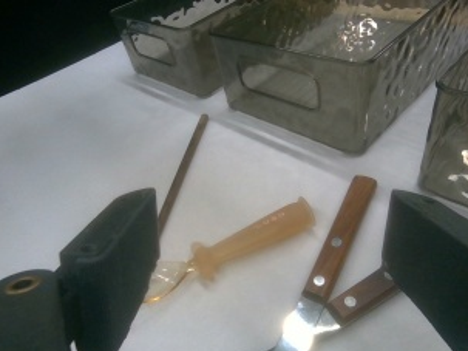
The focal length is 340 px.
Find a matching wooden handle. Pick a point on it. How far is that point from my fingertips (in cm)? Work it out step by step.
Where the fingertips would meet: pixel (267, 205), depth ≈ 11.2 cm
Matching wooden handle: pixel (322, 282), depth ≈ 17.9 cm
Forward = object depth − fingertip depth = 17.9 − 11.2 = 6.7 cm
Right of the fingertips ≈ 3.5 cm
Down from the fingertips ≈ 4.5 cm
Straight-line distance = √(forward² + right² + down²) = √(6.7² + 3.5² + 4.5²) = 8.8 cm
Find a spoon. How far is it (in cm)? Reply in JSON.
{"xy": [289, 220], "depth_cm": 21.5}
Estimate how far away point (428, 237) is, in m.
0.081
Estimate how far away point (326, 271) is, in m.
0.184
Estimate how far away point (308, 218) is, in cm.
21.6
